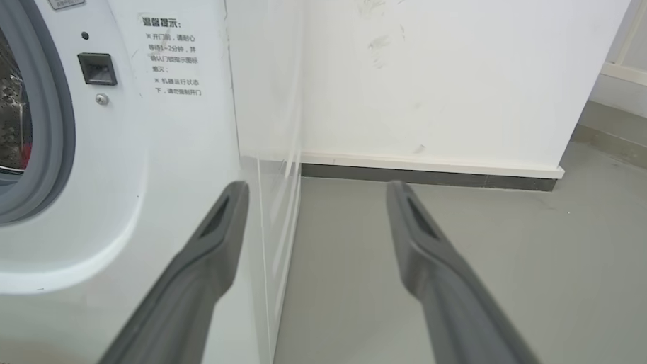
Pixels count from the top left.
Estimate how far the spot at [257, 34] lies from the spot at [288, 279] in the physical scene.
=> About 521 mm.
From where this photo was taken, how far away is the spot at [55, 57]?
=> About 233 mm.
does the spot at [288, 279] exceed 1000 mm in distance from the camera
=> Nope.
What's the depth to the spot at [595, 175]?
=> About 1048 mm.
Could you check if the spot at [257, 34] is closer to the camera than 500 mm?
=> Yep.
